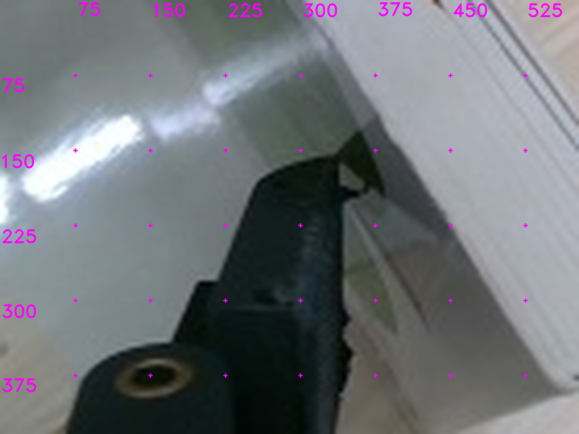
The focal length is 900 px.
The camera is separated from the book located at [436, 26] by 8.1 centimeters.
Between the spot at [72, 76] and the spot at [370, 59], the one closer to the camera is the spot at [370, 59].
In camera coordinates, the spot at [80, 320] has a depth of 20.1 centimeters.
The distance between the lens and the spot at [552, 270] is 7.4 centimeters.
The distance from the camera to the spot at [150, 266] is 20.4 centimeters.
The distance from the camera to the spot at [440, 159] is 7.7 centimeters.
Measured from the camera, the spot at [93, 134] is 21.3 centimeters away.
